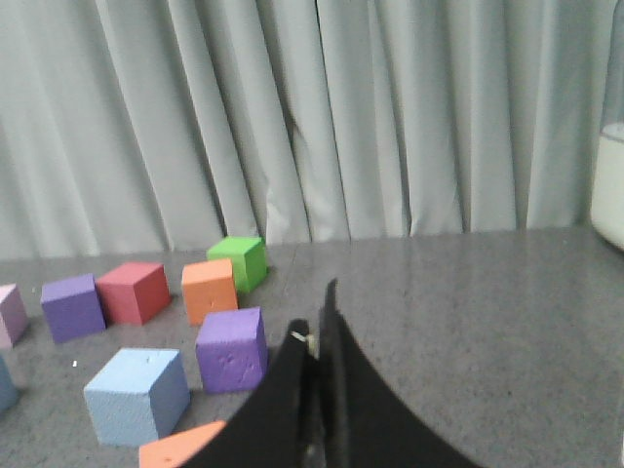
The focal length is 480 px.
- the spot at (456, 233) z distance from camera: 80.9 centimeters
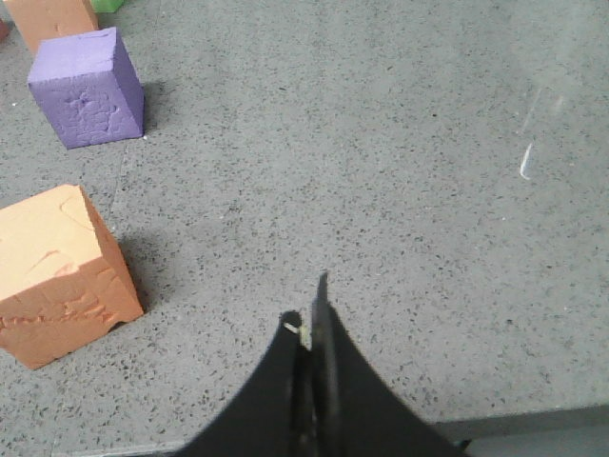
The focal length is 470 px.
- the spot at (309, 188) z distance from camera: 31.9 centimeters
